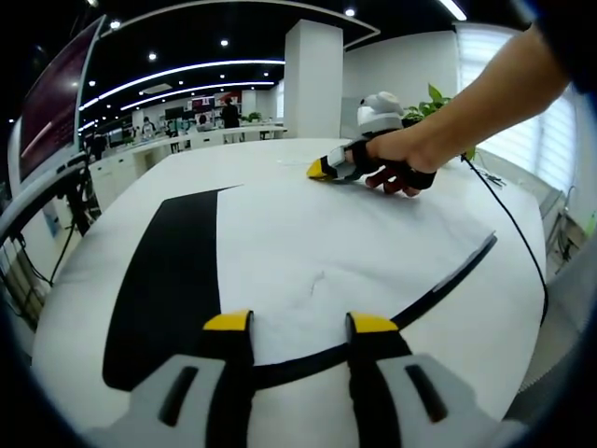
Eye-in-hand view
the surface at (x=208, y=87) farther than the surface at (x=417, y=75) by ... 3.1 m
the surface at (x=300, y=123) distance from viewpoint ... 2.5 m
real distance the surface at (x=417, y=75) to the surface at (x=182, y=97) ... 6.9 m
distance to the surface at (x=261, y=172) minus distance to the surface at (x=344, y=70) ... -2.7 m
